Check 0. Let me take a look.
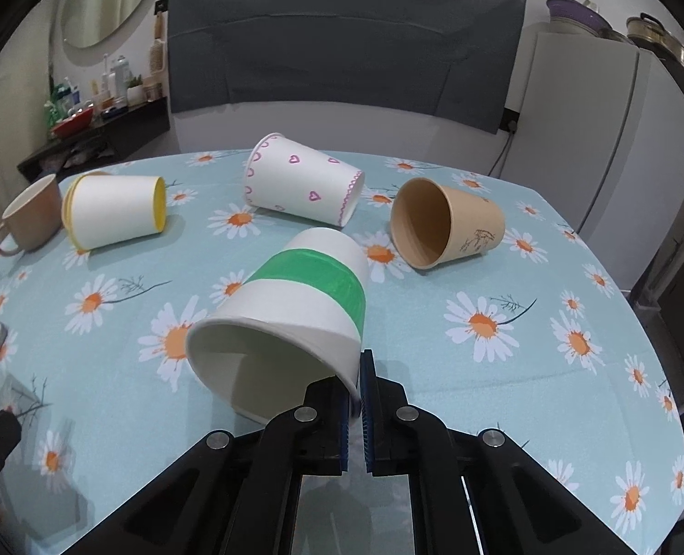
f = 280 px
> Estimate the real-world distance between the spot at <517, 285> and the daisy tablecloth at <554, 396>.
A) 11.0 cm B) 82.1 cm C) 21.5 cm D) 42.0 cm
A) 11.0 cm
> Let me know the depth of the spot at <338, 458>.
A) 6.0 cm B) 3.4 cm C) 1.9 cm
A) 6.0 cm
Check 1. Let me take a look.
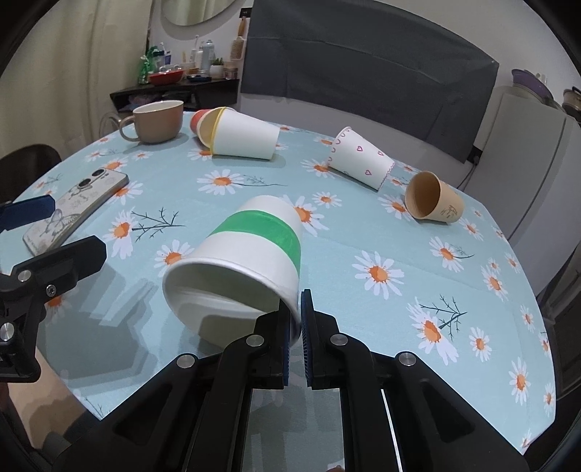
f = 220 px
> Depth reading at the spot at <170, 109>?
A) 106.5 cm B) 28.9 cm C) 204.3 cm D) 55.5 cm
B) 28.9 cm
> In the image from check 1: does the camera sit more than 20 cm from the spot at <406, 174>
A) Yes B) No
A) Yes
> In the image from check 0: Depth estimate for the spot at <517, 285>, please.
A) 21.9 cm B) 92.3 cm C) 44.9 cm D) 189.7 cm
A) 21.9 cm
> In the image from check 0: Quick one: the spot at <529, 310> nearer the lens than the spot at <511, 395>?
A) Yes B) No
B) No
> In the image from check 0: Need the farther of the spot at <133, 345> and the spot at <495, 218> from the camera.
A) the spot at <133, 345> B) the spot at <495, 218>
B) the spot at <495, 218>
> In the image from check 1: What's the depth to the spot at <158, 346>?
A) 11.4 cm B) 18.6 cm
A) 11.4 cm
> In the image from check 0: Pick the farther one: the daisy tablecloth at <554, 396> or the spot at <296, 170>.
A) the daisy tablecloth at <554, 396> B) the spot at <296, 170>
B) the spot at <296, 170>
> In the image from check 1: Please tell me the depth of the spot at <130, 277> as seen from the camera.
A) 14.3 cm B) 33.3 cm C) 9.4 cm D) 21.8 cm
A) 14.3 cm
